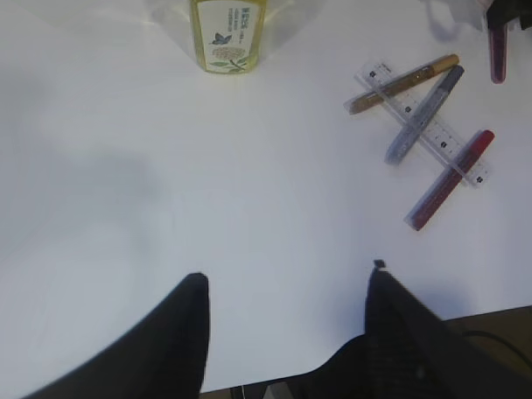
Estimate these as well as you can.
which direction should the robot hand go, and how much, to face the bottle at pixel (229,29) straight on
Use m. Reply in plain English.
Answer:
Roughly 0.044 m to the left and 0.069 m up.
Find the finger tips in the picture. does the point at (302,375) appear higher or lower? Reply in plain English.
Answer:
In the picture, the point at (302,375) appears lower than the finger tips.
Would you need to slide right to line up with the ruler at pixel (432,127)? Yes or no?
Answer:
Yes
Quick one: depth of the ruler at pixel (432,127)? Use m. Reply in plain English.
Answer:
Its depth is about 0.449 m.
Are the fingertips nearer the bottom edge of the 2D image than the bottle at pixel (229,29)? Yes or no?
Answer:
Yes.
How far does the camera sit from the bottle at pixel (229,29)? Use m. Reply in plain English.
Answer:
Roughly 0.338 m from the viewpoint.
